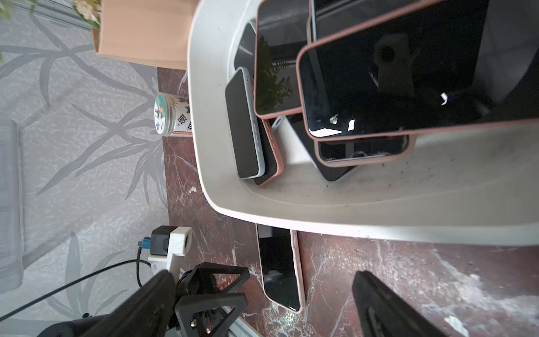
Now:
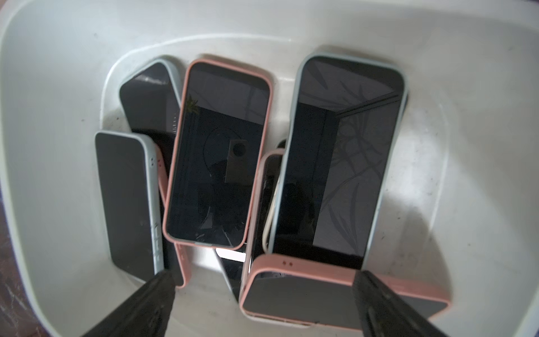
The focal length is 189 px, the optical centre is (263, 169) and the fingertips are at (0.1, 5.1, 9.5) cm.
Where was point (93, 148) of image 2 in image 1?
[224, 97]
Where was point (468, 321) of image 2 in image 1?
out of view
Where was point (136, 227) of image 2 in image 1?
[244, 130]
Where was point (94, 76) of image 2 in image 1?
[222, 58]
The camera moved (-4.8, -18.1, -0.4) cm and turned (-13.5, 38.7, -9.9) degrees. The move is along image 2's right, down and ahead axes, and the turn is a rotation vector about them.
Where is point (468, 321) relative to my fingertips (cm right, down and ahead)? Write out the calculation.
Same point in image 1: out of view, so can't triangulate
Depth by eye ≈ 12.7 cm
Right of the camera ≈ 13.8 cm
Down from the camera ≈ 9.5 cm
Offset = (right, down, depth) − fingertips = (13.8, 9.5, 12.7) − (0.1, 5.1, 9.5) = (13.7, 4.4, 3.2) cm
Between the fingers? no
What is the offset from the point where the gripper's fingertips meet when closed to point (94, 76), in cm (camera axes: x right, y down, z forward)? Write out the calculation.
Same point in image 1: (222, 58)
Lens distortion: small
Corrected for the turn = (222, 58) rotated by (13.5, -38.7, 9.9) degrees = (37, -138)
Shift in y = -138 − 76 = -214 px
Pixels from centre = -138 − 169 = -307 px
Depth = (focal length × move down − pixels from centre × move ahead) ÷ shift = (189 × (-18.1) − (-307) × (-0.4)) ÷ (-214) = (-3420.9 − 122.8) ÷ (-214) = -3543.7 ÷ (-214) = 16.6 cm
Right of the camera ≈ -14.9 cm
Down from the camera ≈ -7.6 cm
Offset = (right, down, depth) − fingertips = (-14.9, -7.6, 16.6) − (0.1, 5.1, 9.5) = (-15.0, -12.7, 7.1) cm
Between the fingers? no
